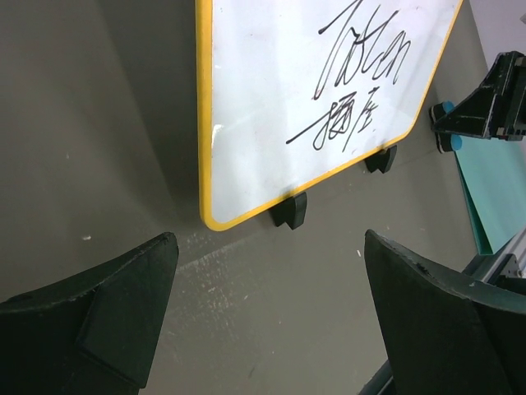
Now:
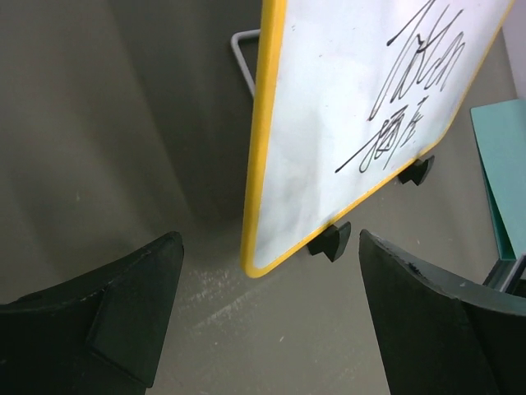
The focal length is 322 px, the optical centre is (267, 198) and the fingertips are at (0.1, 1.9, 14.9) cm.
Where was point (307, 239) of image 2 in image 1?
[267, 206]
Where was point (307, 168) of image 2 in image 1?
[255, 134]
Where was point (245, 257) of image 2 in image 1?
[203, 208]
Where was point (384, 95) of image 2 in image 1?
[326, 78]
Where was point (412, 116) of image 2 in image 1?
[365, 104]
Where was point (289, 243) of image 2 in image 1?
[248, 205]
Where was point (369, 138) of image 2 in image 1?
[318, 117]
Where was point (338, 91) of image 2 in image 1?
[274, 68]
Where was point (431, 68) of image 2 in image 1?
[376, 60]
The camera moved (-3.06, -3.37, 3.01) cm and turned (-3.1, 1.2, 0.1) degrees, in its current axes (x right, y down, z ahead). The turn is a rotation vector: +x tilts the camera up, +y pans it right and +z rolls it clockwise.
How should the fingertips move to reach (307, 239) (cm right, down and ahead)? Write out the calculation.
Same point in image 1: (267, 206)
Lens distortion: small
Without the rotation = (267, 206) rotated by (3.1, -1.2, -0.1) degrees = (260, 189)
Disparity in y = 189 - 239 = -50 px
Pixels from centre = 189 - 198 = -9 px
Depth = (focal length × move down - pixels from centre × move ahead) / disparity = (322 × (-3.37) - (-9) × 3.01) / (-50) = (-1085.14 - (-27.09)) / (-50) = -1058.05 / (-50) = 21.2 cm
Right of the camera = (x - centre x) × depth / focal length = (307 - 267) × 21.2 / 322 = 2.6 cm
Down from the camera = (y - centre y) × depth / focal length = (239 - 198) × 21.2 / 322 = 2.7 cm
From the fingertips = (right, down, depth) - fingertips = (2.6, 2.7, 21.2) - (0.1, 1.9, 14.9) = (2.5, 0.8, 6.3) cm
Would closing now pinch that exact spot? no
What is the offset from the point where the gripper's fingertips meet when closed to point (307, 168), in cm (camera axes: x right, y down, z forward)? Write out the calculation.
Same point in image 1: (255, 134)
Lens distortion: small
Without the rotation = (255, 134) rotated by (3.1, -1.2, -0.1) degrees = (248, 116)
Disparity in x = 248 - 307 = -59 px
Pixels from centre = 248 - 267 = -19 px
Depth = (focal length × move right - pixels from centre × move ahead) / disparity = (322 × (-3.06) - (-19) × 3.01) / (-59) = (-985.32 - (-57.19)) / (-59) = -928.13 / (-59) = 15.7 cm
Right of the camera = (x - centre x) × depth / focal length = (307 - 267) × 15.7 / 322 = 2.0 cm
Down from the camera = (y - centre y) × depth / focal length = (168 - 198) × 15.7 / 322 = -1.5 cm
From the fingertips = (right, down, depth) - fingertips = (2.0, -1.5, 15.7) - (0.1, 1.9, 14.9) = (1.9, -3.4, 0.8) cm
Would closing now pinch that exact spot? no
